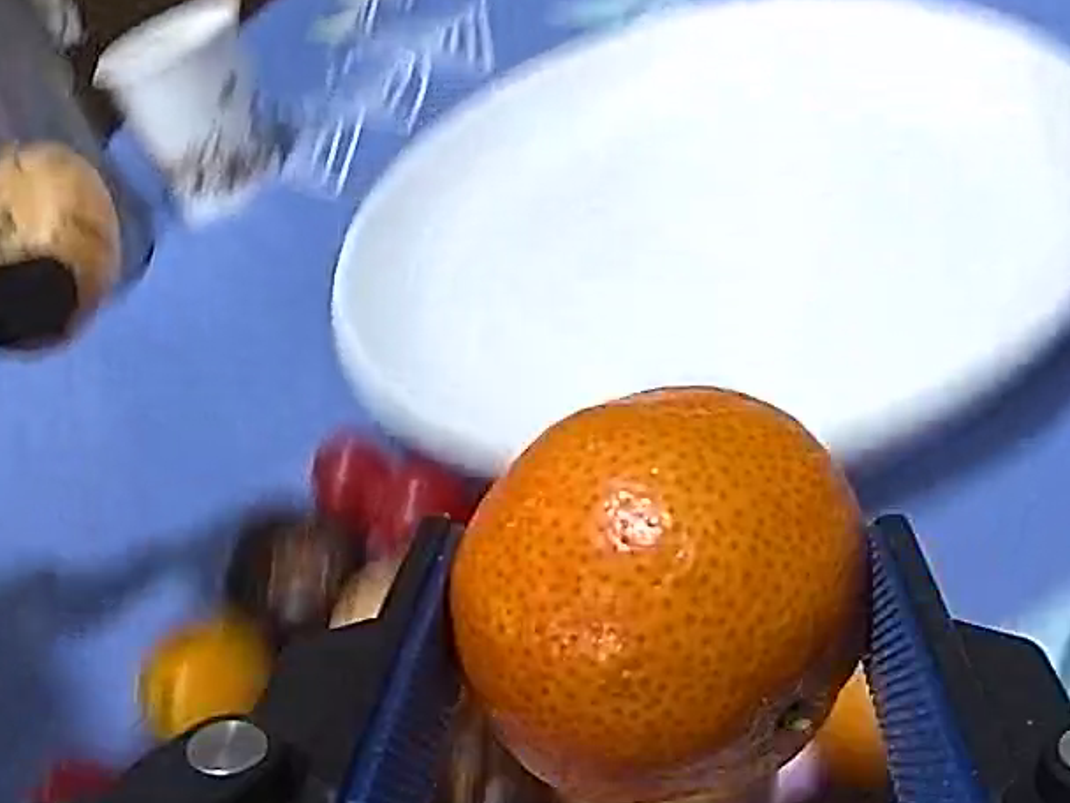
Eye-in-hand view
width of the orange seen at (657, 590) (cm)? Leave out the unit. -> 4.4
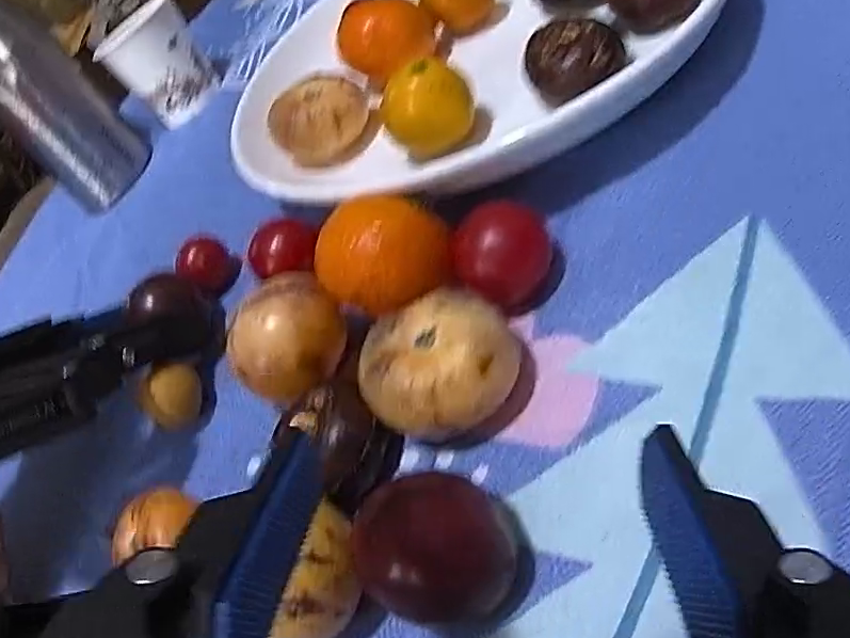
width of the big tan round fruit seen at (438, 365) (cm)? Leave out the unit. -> 4.3
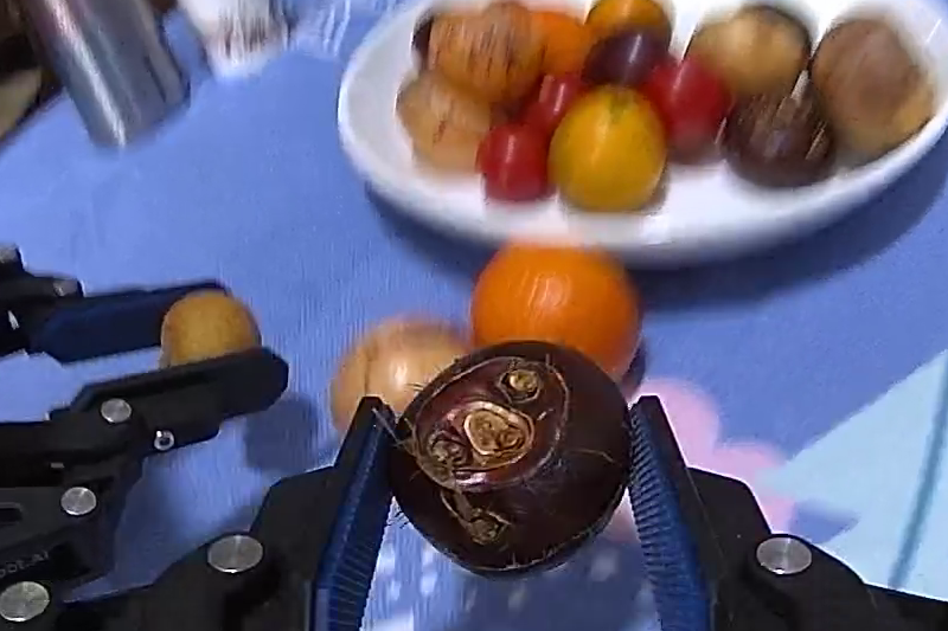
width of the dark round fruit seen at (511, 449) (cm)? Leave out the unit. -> 4.1
